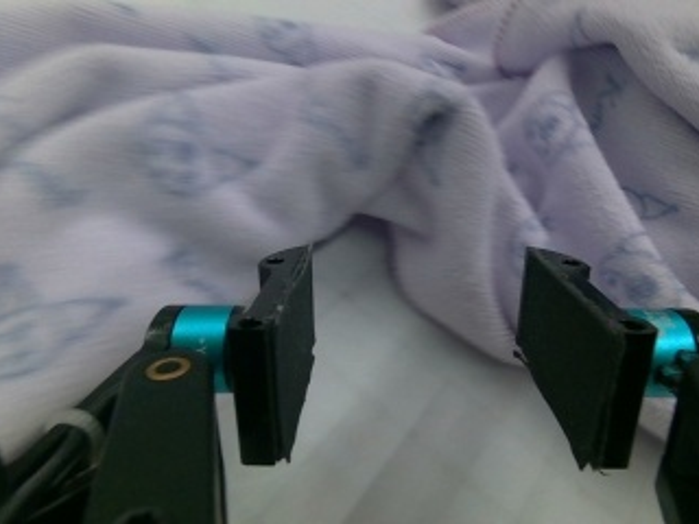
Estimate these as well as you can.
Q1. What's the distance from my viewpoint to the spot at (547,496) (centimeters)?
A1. Approximately 11.7 centimeters

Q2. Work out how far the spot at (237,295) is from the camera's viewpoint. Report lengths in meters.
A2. Approximately 0.110 meters

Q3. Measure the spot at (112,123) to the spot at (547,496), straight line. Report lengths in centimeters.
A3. Approximately 14.6 centimeters

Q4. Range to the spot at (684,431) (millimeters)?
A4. Approximately 63 millimeters

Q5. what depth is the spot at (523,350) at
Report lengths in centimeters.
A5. Approximately 9.7 centimeters

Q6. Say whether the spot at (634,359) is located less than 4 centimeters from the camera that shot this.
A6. No

